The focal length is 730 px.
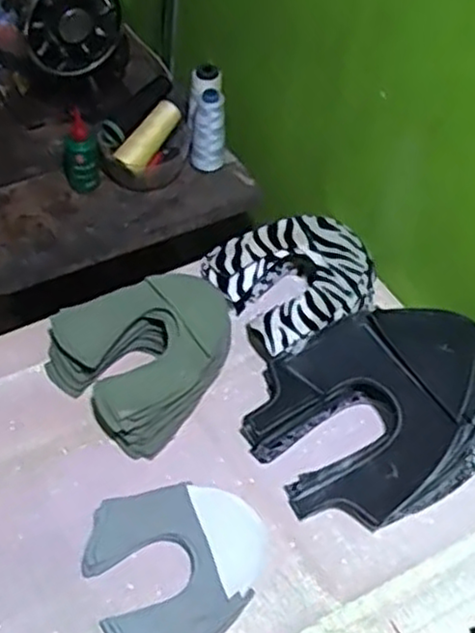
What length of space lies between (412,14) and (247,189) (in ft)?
1.125

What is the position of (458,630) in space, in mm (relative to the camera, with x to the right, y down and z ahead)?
(191, 275, 653)

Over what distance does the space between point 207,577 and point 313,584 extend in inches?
3.94

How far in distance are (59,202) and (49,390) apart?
32.0cm

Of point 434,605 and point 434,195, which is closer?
point 434,605

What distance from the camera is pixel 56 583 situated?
2.114ft

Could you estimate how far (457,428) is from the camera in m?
0.698

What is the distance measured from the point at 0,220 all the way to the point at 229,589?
0.561m

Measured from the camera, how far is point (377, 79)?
81.1 cm

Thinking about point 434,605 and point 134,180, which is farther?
point 134,180

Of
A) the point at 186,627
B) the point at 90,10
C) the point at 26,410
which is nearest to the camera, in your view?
the point at 186,627

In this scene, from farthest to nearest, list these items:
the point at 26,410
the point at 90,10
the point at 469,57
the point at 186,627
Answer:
1. the point at 90,10
2. the point at 26,410
3. the point at 469,57
4. the point at 186,627

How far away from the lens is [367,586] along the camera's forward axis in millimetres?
670

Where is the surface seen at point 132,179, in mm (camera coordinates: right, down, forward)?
(-143, -186, 982)

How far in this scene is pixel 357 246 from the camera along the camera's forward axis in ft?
2.821

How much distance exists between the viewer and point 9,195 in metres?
0.975

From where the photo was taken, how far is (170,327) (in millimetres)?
769

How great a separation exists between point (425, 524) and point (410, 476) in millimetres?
58

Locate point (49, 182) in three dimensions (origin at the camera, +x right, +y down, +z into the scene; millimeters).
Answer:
(-261, -186, 992)

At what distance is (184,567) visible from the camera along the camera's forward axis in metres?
0.645

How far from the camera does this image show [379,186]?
2.856 ft

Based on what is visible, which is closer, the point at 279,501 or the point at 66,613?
the point at 66,613

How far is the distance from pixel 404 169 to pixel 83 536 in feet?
1.675
